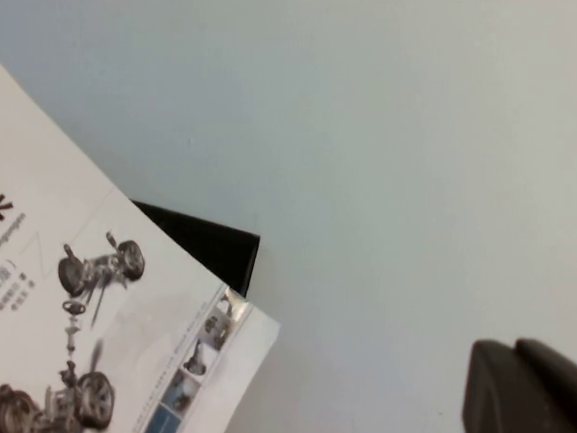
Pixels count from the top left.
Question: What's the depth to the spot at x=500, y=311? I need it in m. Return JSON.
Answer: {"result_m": 0.544}

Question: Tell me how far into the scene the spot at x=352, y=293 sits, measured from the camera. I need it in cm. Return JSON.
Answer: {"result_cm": 53.7}

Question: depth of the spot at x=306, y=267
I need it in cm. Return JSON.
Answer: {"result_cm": 52.5}

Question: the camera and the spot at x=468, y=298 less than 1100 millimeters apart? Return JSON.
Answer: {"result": true}

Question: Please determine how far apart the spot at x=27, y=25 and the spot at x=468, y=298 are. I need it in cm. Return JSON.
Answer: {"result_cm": 44.8}

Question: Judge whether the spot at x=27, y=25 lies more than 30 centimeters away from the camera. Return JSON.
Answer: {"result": true}

